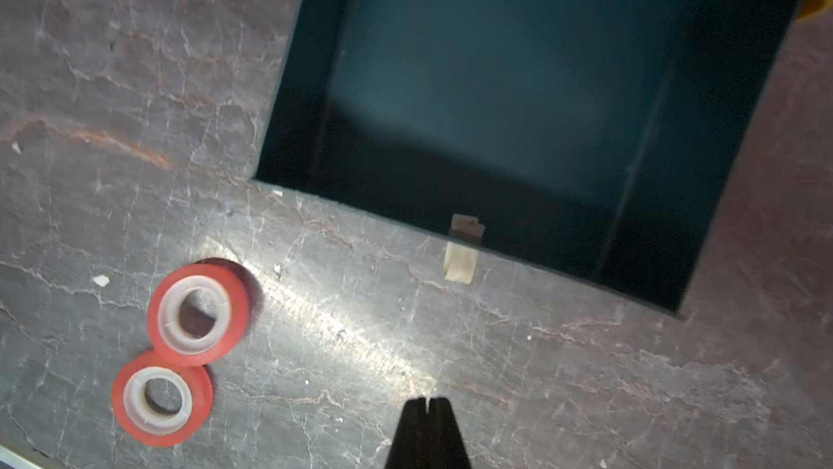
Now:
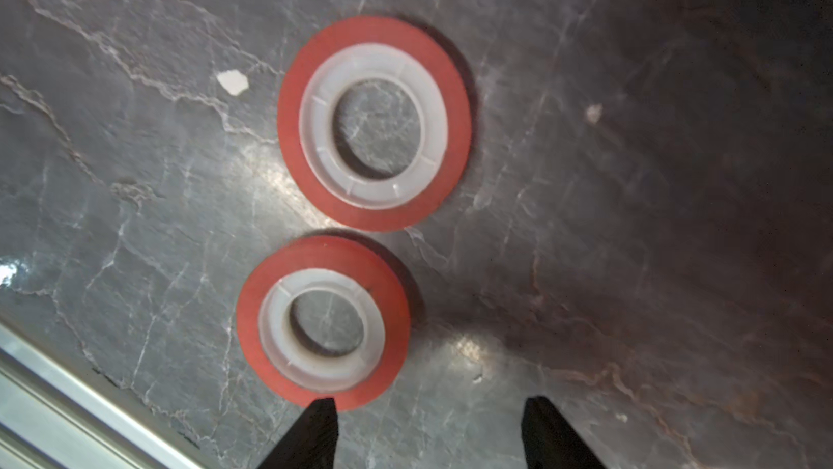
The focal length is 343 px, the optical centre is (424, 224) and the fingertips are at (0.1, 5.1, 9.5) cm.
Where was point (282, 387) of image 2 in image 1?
[141, 436]
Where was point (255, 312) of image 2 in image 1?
[121, 392]
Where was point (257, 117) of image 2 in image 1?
[116, 295]
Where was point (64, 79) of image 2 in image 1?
[13, 291]
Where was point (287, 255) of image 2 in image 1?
[139, 361]
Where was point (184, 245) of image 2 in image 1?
[83, 365]
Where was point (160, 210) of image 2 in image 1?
[68, 349]
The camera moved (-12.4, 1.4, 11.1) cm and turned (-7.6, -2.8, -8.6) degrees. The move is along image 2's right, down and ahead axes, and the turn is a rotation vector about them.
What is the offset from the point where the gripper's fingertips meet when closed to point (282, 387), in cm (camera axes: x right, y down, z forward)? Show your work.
Match in image 1: (141, 436)
Lens distortion: small
Without the rotation = (141, 436) rotated by (7.6, 2.8, 8.6) degrees = (161, 333)
Parallax in x = 161 - 282 = -121 px
Pixels from centre = 161 - 424 = -263 px
Depth = (focal length · move right - pixels from centre · move ahead) / parallax = (343 · (-12.4) - (-263) · 11.1) / (-121) = (-4253.2 - (-2919.3)) / (-121) = -1333.9 / (-121) = 11.0 cm
Right of the camera ≈ -4.6 cm
Down from the camera ≈ 4.9 cm
From the fingertips = (right, down, depth) - fingertips = (-4.6, 4.9, 11.0) - (0.1, 5.1, 9.5) = (-4.7, -0.2, 1.5) cm
Between the fingers? maybe
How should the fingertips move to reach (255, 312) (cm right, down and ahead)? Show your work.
Match in image 1: (121, 392)
Lens distortion: small
Without the rotation = (121, 392) rotated by (7.6, 2.8, 8.6) degrees = (146, 292)
Parallax in x = 146 - 255 = -109 px
Pixels from centre = 146 - 424 = -278 px
Depth = (focal length · move right - pixels from centre · move ahead) / parallax = (343 · (-12.4) - (-278) · 11.1) / (-109) = (-4253.2 - (-3085.8)) / (-109) = -1167.4 / (-109) = 10.7 cm
Right of the camera ≈ -5.2 cm
Down from the camera ≈ 2.5 cm
From the fingertips = (right, down, depth) - fingertips = (-5.2, 2.5, 10.7) - (0.1, 5.1, 9.5) = (-5.3, -2.6, 1.2) cm
Between the fingers? no
